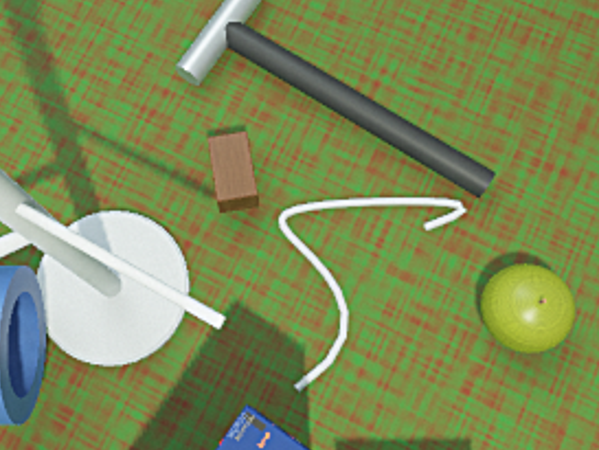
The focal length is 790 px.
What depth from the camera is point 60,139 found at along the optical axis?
0.681 metres

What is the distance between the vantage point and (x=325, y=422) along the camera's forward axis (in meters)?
0.636

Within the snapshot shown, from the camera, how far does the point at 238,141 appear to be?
64.5 centimetres

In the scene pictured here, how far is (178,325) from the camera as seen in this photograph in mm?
644

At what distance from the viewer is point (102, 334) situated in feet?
2.065

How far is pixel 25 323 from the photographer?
1.937 feet

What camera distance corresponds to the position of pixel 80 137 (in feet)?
2.237

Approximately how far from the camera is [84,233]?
0.648m
